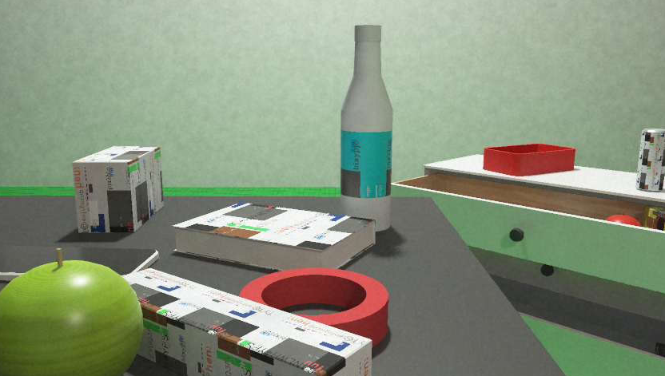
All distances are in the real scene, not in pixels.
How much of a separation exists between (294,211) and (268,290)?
217mm

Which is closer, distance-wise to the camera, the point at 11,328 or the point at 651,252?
the point at 11,328

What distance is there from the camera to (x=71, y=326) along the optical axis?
0.287 metres

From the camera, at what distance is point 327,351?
30.0 centimetres

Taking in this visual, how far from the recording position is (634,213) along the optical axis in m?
1.254

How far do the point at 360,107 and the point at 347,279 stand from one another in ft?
0.810

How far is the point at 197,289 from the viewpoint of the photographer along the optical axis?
385mm

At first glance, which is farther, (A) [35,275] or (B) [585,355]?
(B) [585,355]

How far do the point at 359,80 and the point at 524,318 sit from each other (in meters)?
0.757

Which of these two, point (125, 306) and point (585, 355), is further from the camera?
point (585, 355)

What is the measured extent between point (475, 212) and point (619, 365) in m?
0.389

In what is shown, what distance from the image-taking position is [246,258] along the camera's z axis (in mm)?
543

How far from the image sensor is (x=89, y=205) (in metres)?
0.639

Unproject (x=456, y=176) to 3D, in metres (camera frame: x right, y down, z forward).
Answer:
(0.342, -0.031, 1.562)

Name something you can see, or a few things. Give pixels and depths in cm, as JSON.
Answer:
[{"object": "book", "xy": [276, 237], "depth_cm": 53.8}, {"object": "bottle", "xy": [367, 135], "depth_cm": 63.0}, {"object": "box", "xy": [239, 336], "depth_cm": 31.7}]

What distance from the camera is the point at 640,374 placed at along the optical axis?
1.022 m

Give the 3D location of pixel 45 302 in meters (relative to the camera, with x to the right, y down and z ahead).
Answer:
(-0.146, 0.058, 0.289)

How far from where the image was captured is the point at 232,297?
1.219ft
